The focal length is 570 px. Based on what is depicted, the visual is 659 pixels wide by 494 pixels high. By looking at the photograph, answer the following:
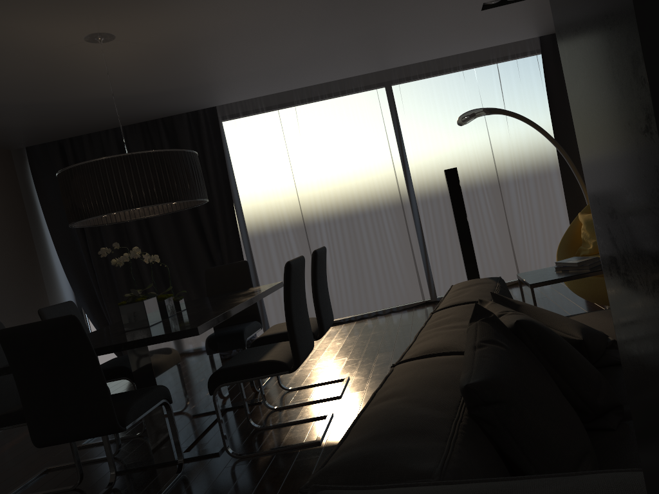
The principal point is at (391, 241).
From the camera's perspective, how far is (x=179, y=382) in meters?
3.35

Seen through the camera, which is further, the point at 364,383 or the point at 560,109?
the point at 560,109

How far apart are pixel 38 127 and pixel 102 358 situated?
2643mm

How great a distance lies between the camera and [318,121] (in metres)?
6.13

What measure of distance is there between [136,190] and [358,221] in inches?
130

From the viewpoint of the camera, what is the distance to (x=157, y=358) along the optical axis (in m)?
3.17

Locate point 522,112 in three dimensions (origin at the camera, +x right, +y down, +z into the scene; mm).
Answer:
(1433, -1411, 6181)

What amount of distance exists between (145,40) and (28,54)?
679 mm

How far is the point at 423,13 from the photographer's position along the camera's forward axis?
4240mm

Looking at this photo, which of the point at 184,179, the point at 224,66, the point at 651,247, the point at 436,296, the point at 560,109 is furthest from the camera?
the point at 436,296

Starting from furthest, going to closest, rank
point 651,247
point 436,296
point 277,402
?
point 436,296, point 277,402, point 651,247

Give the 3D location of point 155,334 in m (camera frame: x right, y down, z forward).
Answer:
(-1.15, 0.45, 2.75)

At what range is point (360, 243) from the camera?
6.24 m

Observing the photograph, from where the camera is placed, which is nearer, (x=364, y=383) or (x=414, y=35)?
(x=364, y=383)

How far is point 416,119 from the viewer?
623 cm

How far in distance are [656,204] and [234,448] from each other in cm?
333

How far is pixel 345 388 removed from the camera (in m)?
3.83

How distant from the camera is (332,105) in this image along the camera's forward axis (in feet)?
20.3

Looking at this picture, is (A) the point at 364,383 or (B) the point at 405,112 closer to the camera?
(A) the point at 364,383

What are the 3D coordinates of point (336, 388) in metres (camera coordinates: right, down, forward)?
(-0.38, 1.01, 3.86)

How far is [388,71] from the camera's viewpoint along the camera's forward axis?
20.2 feet

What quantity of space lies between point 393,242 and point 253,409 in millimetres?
2809

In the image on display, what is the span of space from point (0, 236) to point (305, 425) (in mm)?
3839
